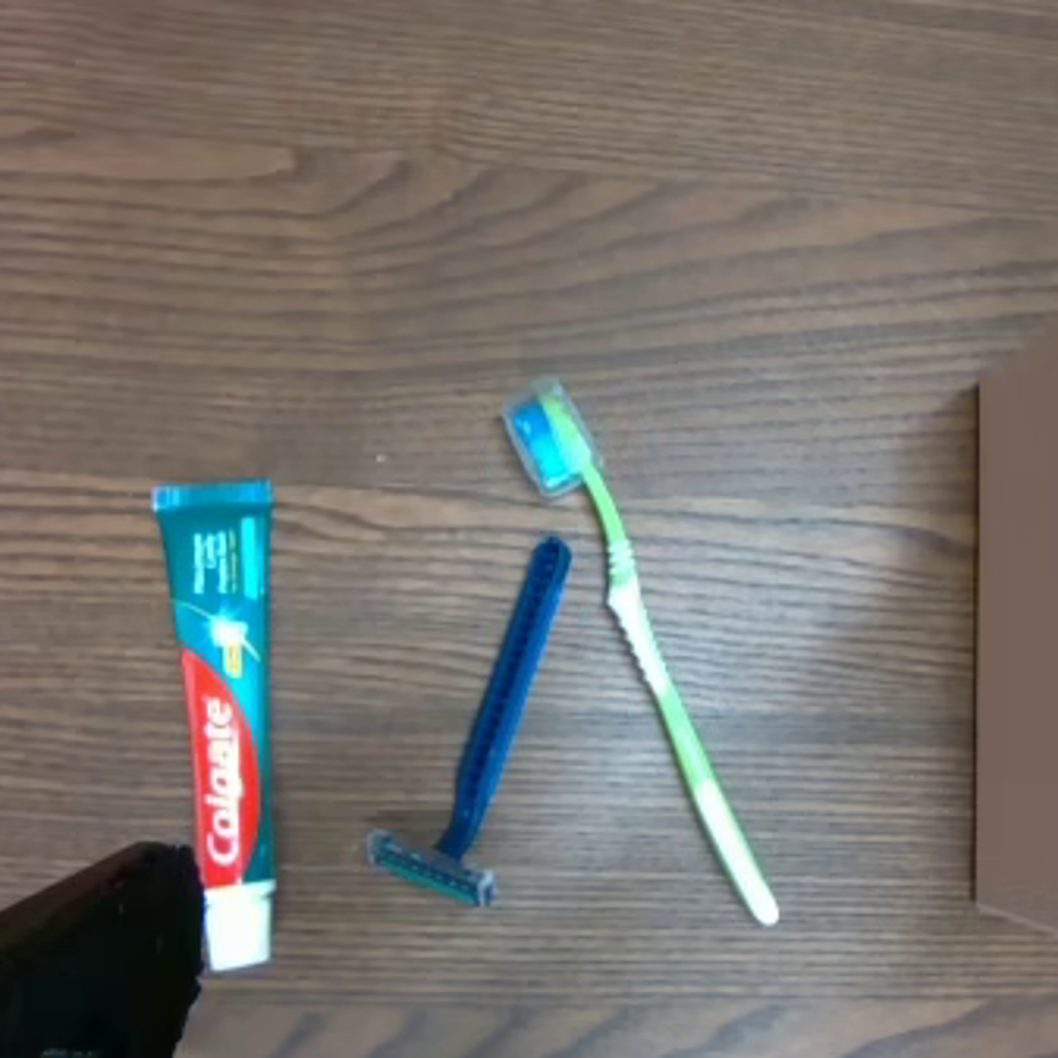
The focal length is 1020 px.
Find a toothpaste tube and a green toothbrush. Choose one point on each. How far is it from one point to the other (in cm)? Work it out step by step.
Toothpaste tube: pixel (215, 519), depth ≈ 31.8 cm
Green toothbrush: pixel (547, 434), depth ≈ 33.6 cm
Difference in the image plane ≈ 10.6 cm
Depth difference = 33.6 - 31.8 = 1.8 cm
Total distance = sqrt(difference in the image plane^2 + depth difference^2) = sqrt(10.6^2 + 1.8^2) = 10.8 cm
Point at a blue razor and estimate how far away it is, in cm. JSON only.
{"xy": [431, 868], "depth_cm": 30.9}
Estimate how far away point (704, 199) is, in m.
0.38
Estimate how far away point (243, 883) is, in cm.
28.8
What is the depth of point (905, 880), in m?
0.34
